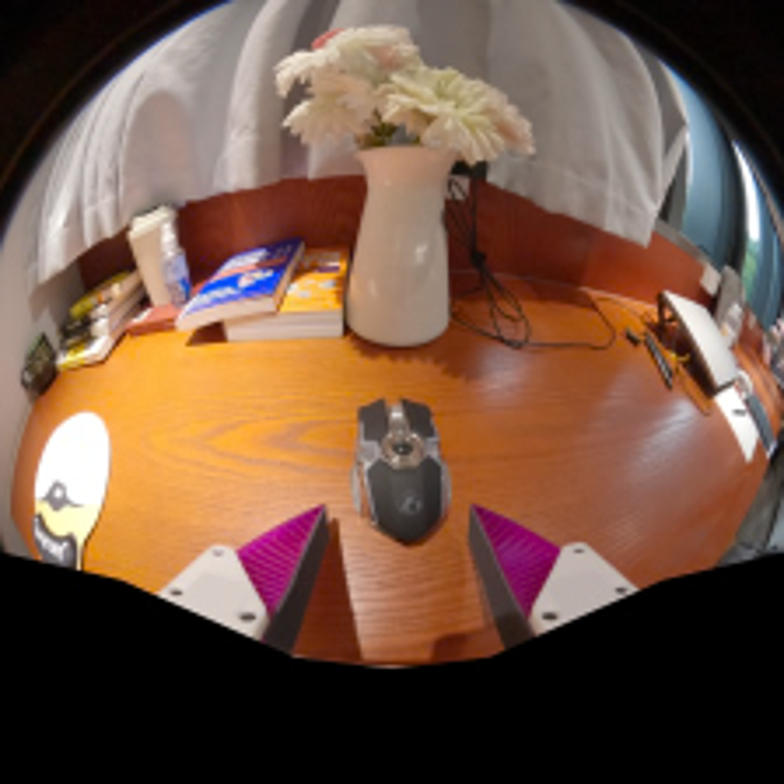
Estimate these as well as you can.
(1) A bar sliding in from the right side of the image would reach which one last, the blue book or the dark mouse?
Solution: the blue book
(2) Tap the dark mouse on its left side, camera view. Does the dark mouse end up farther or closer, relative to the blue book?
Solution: farther
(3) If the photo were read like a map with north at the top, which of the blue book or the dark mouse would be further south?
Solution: the dark mouse
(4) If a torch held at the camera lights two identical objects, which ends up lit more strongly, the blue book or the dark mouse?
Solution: the dark mouse
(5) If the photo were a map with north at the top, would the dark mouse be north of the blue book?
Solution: no
